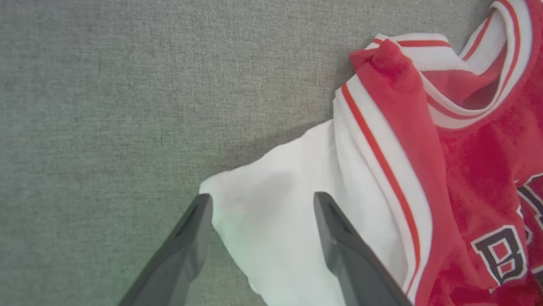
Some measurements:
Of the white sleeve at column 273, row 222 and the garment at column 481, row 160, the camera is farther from the garment.
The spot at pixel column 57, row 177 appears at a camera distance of 11.3 cm.
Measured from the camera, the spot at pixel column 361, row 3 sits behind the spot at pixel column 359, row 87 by 2.6 cm.
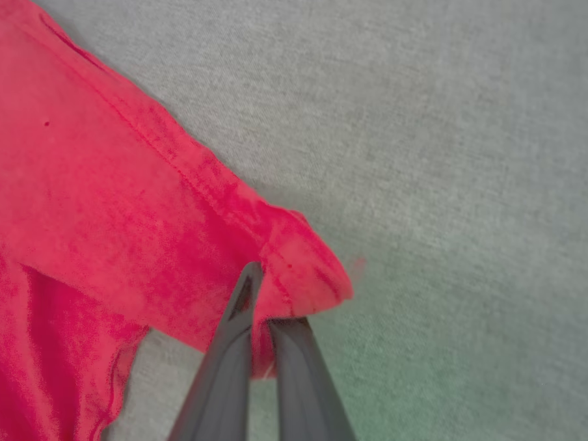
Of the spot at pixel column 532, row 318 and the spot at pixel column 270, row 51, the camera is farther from the spot at pixel column 270, row 51.
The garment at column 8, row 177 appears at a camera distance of 12.7 cm.
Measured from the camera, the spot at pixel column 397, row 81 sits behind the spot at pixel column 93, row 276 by 3.1 cm.
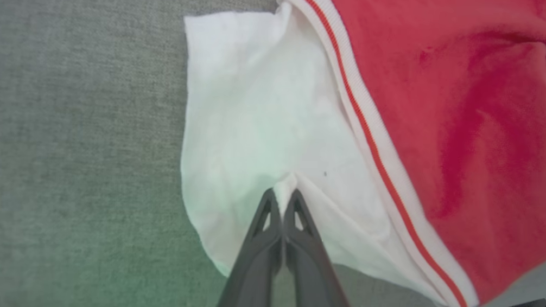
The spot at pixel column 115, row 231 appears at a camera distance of 10.2 cm.
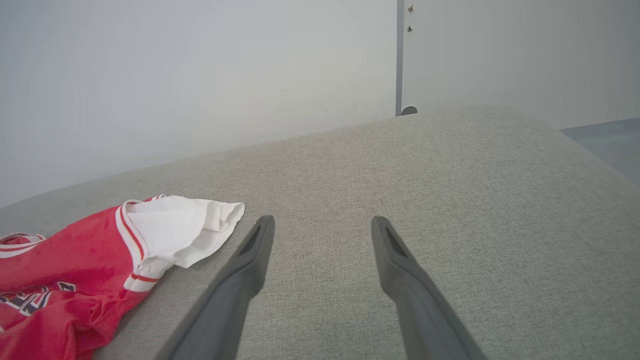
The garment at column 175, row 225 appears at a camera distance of 26.6 cm.
